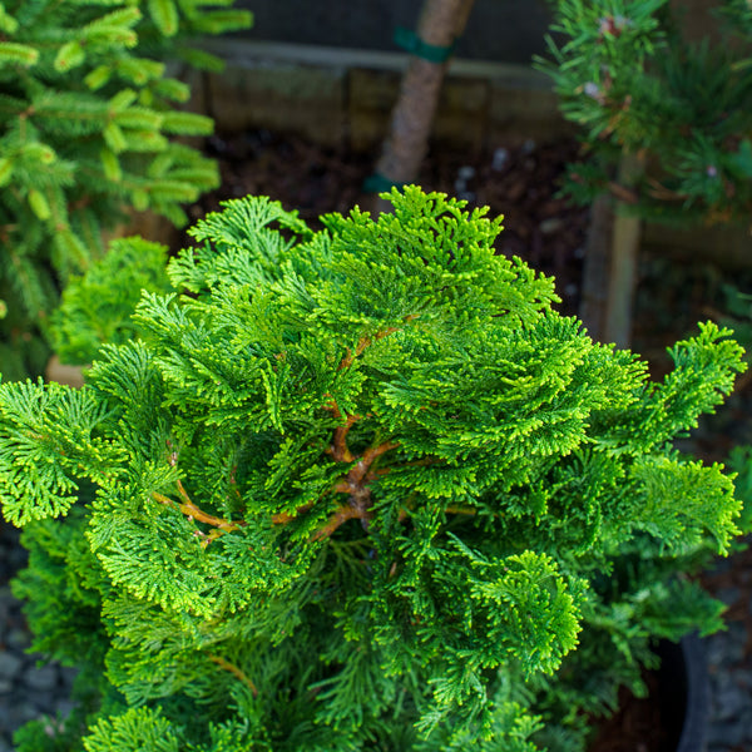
[request] I want to know how far the green plastic tie at (421, 47) is from the camera.
[reply] 1161mm
[request] I want to know how far the spot at (643, 478) is from the camera.
[reply] 763mm
[request] I want to know how far the spot at (524, 301) is from the camera.
[reply] 709mm
